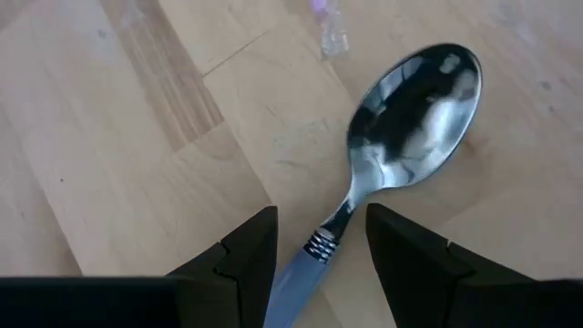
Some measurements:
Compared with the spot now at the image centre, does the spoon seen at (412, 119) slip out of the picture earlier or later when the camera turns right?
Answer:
later
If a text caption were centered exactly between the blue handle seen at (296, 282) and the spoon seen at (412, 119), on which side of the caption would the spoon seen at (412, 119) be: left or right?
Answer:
right
